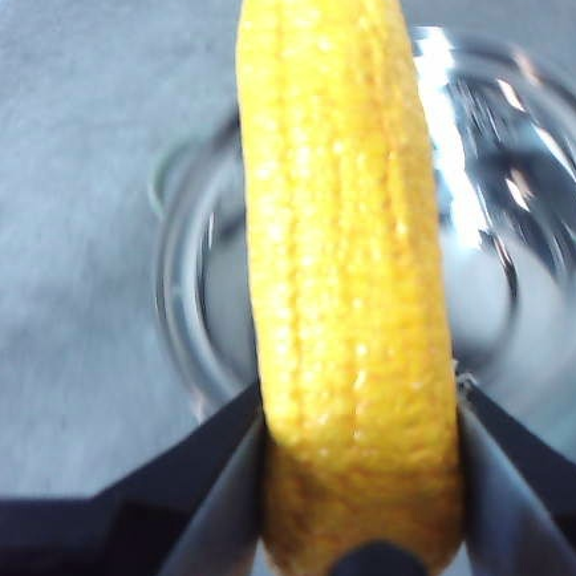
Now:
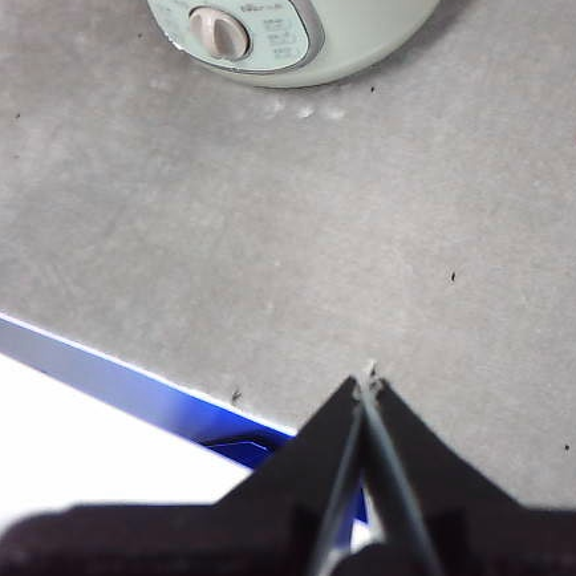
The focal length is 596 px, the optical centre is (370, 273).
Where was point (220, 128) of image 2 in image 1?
hidden
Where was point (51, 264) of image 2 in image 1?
out of view
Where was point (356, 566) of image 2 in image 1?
on the gripper
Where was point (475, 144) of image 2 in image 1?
out of view
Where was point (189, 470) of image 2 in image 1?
out of view
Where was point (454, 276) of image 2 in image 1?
out of view
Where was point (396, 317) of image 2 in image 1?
out of view
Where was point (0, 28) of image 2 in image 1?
[80, 299]
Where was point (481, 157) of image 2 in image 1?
out of view
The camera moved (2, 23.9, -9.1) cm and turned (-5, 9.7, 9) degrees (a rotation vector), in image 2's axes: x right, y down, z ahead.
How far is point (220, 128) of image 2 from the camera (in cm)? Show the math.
In image 1: hidden, so can't triangulate
Depth ≈ 45.9 cm
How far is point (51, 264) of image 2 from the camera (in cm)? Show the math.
In image 1: out of view, so can't triangulate
Depth ≈ 43.7 cm
